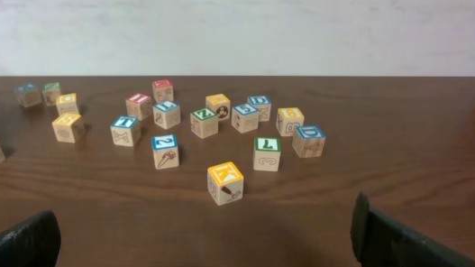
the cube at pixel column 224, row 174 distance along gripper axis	19.3 cm
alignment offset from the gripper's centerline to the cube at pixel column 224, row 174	right 2.2 cm; down 10.0 cm
